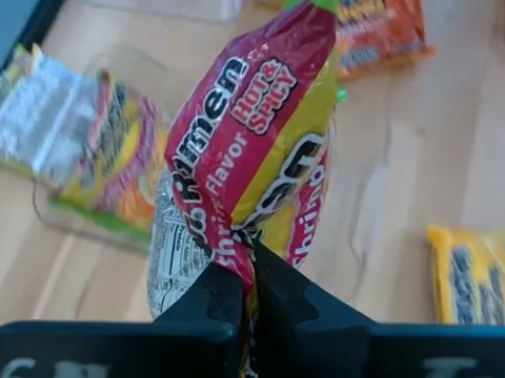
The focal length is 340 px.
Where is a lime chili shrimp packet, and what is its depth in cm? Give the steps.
Location: (248, 137)
Edge pixels: (192, 95), (317, 161)
Apparent size = sqrt((317 - 192)**2 + (161 - 95)**2) = 141 px
Real size ~ 3.8 cm
Depth = focal length * real size / apparent size = 340 * 3.8 / 141 = 9.2 cm
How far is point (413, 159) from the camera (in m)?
0.352
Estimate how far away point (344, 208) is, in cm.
34.6
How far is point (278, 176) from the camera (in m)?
0.088
